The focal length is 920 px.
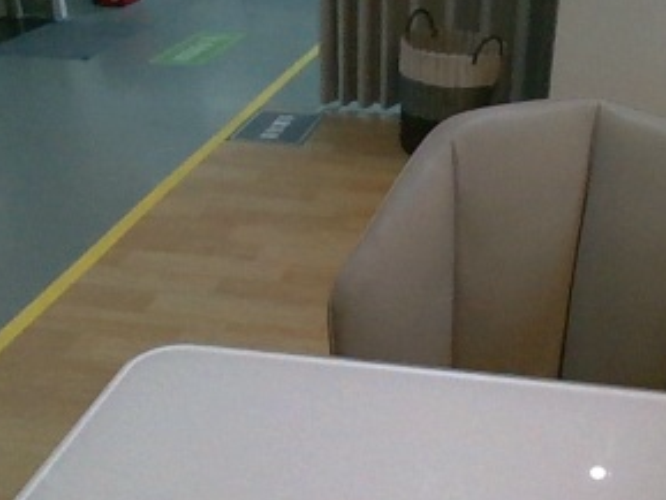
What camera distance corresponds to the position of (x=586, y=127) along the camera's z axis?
897mm

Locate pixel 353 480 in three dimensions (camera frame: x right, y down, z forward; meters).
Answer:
(0.015, 0.168, 0.662)

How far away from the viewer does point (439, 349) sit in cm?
95.2

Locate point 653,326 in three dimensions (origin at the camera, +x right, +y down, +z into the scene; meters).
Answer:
(0.321, 0.075, 0.894)

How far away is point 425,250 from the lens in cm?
91.9

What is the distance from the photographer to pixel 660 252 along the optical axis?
0.88m

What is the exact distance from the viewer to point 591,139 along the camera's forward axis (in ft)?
2.95

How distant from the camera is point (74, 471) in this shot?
0.69m

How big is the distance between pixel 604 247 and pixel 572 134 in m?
0.12

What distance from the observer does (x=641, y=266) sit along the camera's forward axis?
2.919ft

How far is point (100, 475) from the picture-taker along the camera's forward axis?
2.235 feet

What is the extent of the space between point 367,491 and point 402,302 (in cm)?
29.8

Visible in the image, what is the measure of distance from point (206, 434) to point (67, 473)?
4.15 inches

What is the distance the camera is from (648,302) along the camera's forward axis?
2.927 ft

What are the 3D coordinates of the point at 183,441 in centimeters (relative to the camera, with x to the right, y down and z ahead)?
(-11.6, 14.9, 71.8)
